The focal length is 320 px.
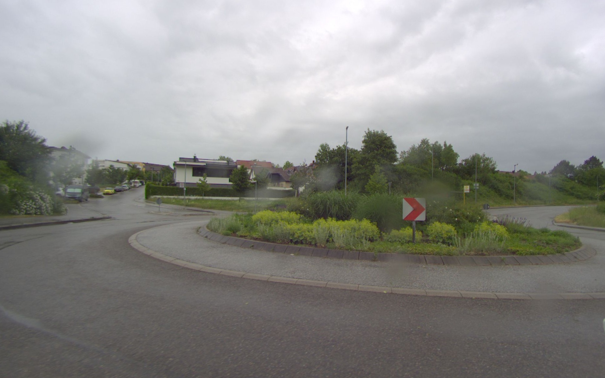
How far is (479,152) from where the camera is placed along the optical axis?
71.5m

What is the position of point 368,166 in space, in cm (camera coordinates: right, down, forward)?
(938, -311, 4511)

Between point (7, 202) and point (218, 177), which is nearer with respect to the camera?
point (7, 202)

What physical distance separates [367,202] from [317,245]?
131 inches

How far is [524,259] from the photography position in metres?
6.70

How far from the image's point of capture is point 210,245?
7.62 m

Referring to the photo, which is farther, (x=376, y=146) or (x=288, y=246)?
(x=376, y=146)

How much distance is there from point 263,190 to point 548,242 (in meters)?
50.9

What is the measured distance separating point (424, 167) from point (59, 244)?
54.8 m

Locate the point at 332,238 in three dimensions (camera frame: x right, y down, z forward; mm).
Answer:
(703, 1101, 7428)

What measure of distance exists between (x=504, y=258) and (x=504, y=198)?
69.6m

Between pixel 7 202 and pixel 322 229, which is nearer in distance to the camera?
pixel 322 229

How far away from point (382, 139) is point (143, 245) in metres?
42.1

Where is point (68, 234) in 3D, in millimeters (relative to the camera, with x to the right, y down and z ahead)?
(-7257, 1351, 10091)

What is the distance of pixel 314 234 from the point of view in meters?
7.65

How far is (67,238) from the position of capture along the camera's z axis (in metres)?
9.00

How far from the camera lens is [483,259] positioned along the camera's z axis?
6.56m

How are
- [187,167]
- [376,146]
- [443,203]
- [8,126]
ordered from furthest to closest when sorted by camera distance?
[187,167]
[376,146]
[8,126]
[443,203]

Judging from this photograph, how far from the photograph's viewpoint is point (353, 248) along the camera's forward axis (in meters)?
6.92

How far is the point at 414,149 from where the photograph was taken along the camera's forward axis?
181ft

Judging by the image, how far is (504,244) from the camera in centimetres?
743

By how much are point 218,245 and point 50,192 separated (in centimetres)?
2017

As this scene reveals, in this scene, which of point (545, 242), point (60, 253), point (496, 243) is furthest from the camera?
point (545, 242)
